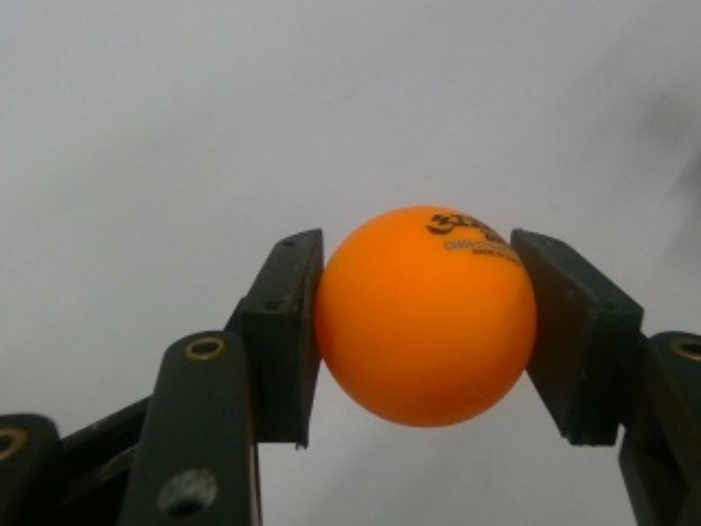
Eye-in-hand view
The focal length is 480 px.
1. Estimate the orange ball's real width, not how big it looks in the image.
A. 11.6 cm B. 4.0 cm C. 6.8 cm D. 19.7 cm
B.
2. camera to the orange ball distance pls
A. 8.1 cm B. 4.0 cm C. 2.8 cm D. 5.7 cm
A.
